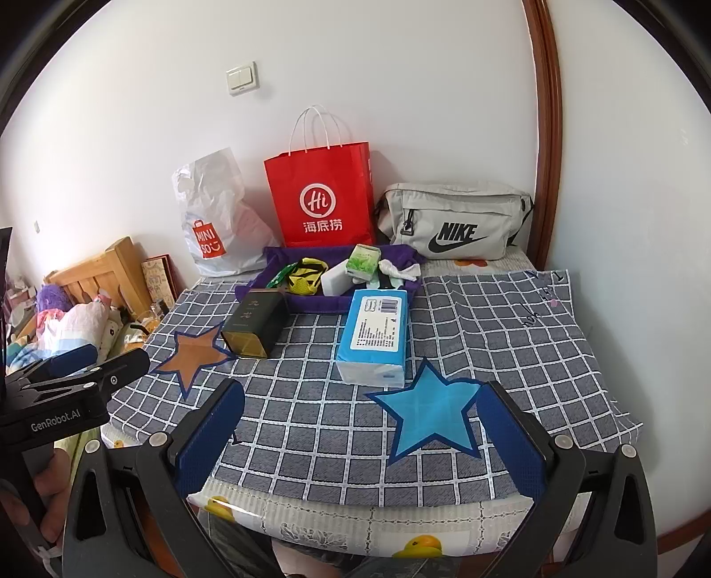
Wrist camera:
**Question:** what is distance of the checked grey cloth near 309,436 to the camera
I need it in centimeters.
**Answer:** Its depth is about 32.3 cm.

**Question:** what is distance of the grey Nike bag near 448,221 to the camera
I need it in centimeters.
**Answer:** Its depth is about 58.1 cm.

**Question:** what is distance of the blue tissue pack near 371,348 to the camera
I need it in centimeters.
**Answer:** Its depth is about 36.2 cm.

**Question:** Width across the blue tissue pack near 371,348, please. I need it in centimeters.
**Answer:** Looks like 9.0 cm.

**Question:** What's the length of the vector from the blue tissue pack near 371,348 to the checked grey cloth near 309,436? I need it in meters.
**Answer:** Best guess: 0.144 m.

